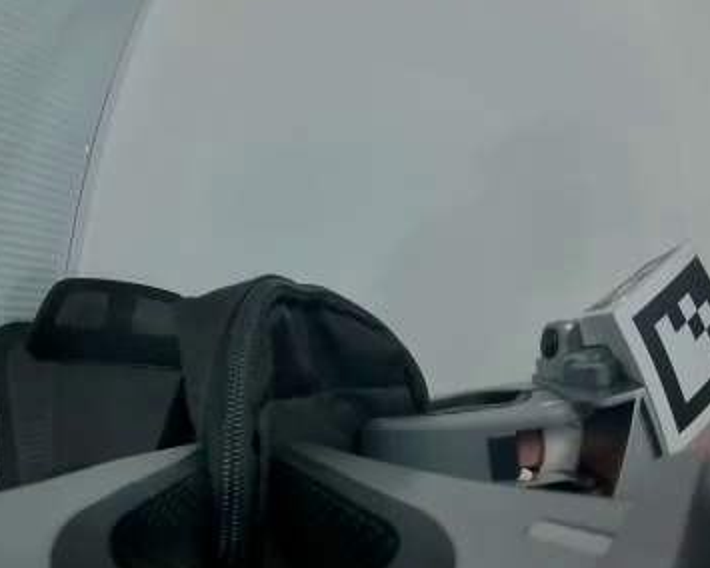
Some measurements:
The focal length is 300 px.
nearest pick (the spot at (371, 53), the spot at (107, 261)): The spot at (107, 261).
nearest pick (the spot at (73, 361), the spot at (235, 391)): The spot at (235, 391).
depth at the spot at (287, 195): 64.2 cm.
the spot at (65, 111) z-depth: 40.0 cm.
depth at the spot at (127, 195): 56.4 cm.
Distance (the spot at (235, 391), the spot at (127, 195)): 73.2 cm.
